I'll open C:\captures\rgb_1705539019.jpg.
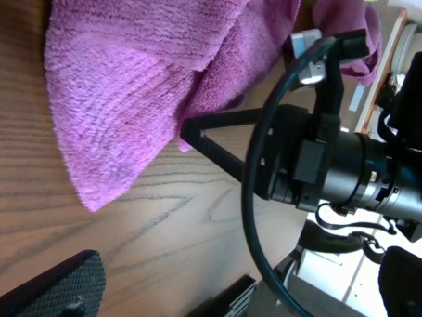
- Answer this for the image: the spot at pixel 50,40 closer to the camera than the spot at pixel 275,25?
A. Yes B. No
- A.
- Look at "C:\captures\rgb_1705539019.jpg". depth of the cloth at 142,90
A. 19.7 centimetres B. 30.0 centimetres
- A.
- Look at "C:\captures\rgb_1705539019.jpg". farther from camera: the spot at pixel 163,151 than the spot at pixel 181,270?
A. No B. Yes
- A.
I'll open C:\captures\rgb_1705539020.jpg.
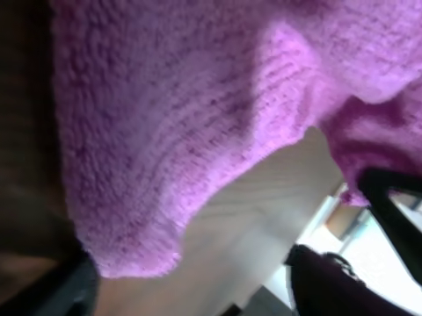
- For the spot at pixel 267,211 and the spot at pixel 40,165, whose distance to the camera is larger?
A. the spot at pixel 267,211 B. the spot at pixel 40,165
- A.
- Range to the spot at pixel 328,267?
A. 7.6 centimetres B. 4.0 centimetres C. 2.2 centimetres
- A.
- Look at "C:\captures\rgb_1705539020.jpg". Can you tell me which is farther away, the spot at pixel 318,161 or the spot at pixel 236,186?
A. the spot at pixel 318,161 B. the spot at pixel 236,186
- A.
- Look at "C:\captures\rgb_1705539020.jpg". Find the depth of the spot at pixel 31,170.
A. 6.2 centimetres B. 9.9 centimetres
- A.
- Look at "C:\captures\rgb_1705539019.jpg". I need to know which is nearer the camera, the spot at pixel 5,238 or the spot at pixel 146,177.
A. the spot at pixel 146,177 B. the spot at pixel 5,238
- B.
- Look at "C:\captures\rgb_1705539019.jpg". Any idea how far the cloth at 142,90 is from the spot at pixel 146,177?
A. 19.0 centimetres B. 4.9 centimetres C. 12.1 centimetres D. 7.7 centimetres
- D.
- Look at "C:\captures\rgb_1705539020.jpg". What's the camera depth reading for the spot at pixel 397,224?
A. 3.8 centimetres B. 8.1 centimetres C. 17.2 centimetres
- C.
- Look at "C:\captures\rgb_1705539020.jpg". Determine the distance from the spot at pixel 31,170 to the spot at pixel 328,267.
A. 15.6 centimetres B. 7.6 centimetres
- B.
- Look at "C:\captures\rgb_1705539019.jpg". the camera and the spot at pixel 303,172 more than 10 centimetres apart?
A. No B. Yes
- B.
